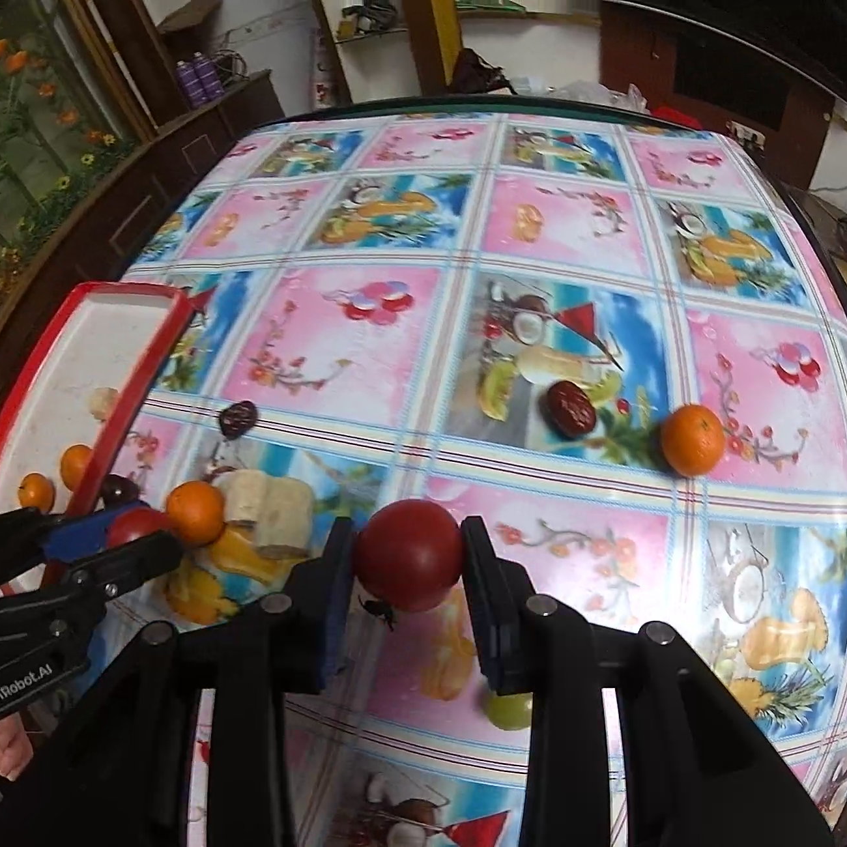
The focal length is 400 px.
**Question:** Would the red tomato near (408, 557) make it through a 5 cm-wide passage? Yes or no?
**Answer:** yes

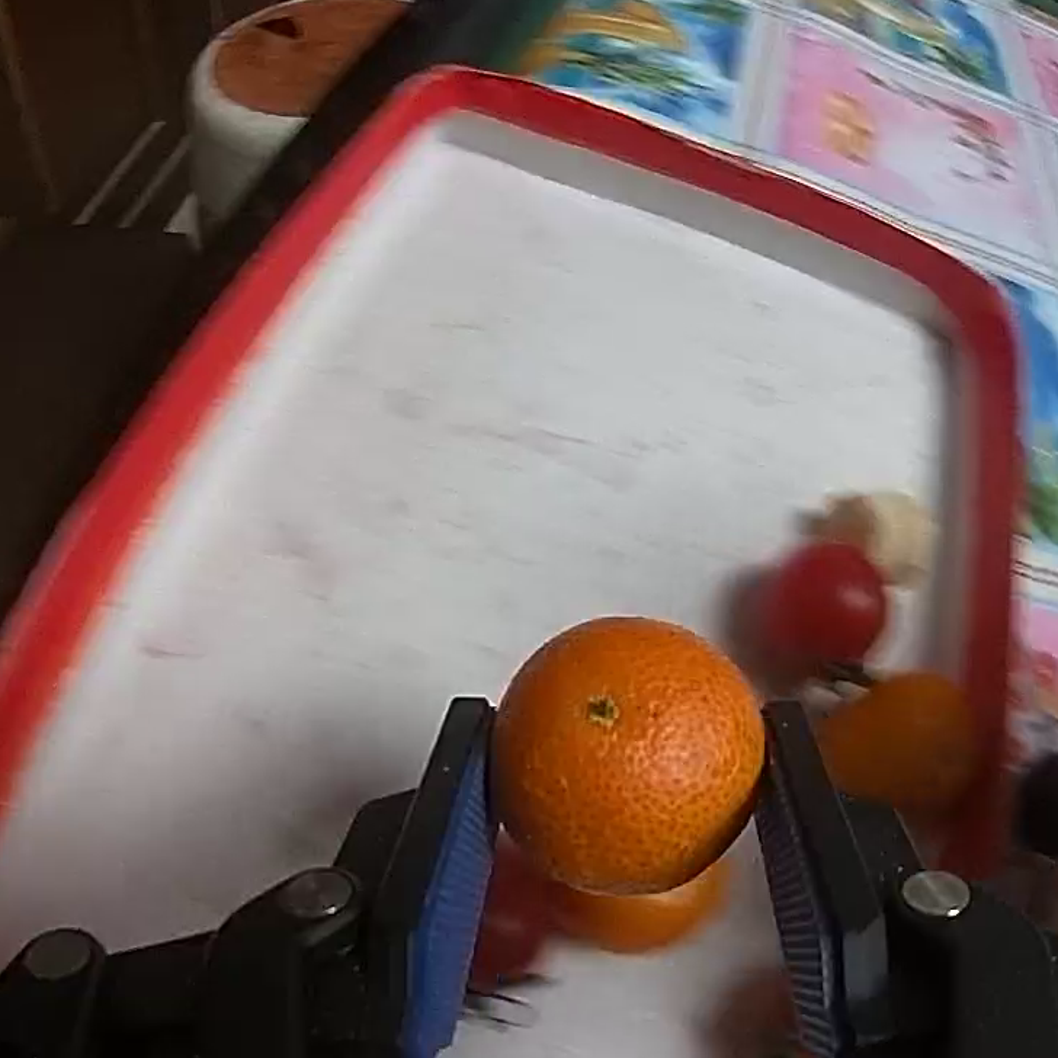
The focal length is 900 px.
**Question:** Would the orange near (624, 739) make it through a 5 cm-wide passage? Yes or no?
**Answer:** yes

